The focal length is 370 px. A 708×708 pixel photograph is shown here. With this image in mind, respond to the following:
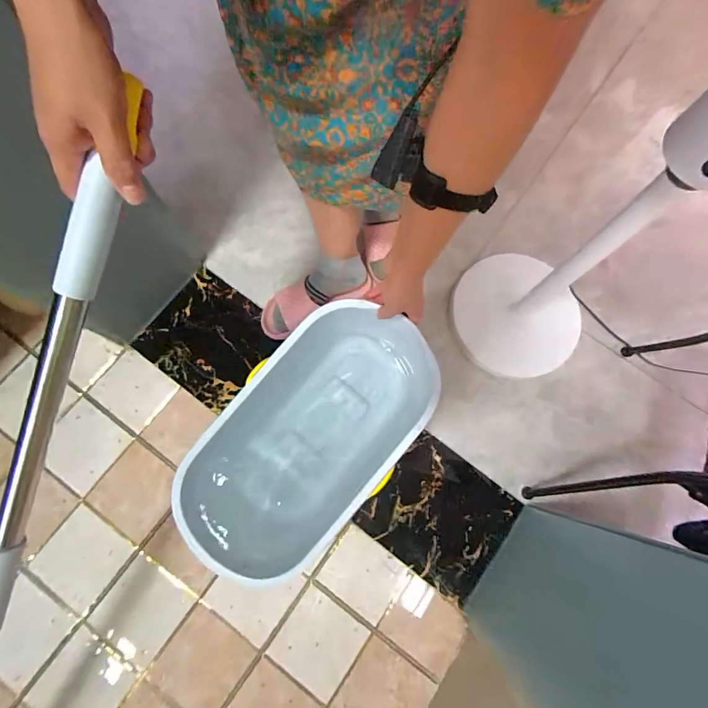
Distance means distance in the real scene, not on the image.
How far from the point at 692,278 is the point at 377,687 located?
1188mm

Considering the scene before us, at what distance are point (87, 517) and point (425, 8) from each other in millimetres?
955

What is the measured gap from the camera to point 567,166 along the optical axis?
1.003 m

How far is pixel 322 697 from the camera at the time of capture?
2.209 feet

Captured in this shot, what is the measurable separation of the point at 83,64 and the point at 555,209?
1.044 meters

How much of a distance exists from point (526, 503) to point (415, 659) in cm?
35.7

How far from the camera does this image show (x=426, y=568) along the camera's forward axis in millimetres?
717

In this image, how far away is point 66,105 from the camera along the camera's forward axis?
9.84 inches

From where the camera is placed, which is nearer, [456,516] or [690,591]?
[690,591]

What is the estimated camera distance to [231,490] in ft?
2.094

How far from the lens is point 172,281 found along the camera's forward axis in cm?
83.7

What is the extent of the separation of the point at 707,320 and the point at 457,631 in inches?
36.75

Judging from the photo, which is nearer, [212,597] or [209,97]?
[212,597]

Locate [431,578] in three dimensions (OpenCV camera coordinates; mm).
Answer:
(147, 428, 712)

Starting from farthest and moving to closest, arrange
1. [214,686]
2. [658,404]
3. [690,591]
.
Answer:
[658,404]
[214,686]
[690,591]

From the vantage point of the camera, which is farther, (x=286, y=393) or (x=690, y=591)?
(x=286, y=393)

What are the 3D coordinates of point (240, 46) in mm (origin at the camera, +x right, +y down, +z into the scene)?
(-134, -363, 440)

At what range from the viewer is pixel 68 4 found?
0.734 ft

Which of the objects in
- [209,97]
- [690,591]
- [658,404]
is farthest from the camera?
[209,97]

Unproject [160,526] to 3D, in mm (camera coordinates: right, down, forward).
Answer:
(-368, 329, 710)

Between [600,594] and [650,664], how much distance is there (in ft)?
0.318

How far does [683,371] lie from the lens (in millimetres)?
825

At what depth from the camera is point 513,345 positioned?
77.3cm
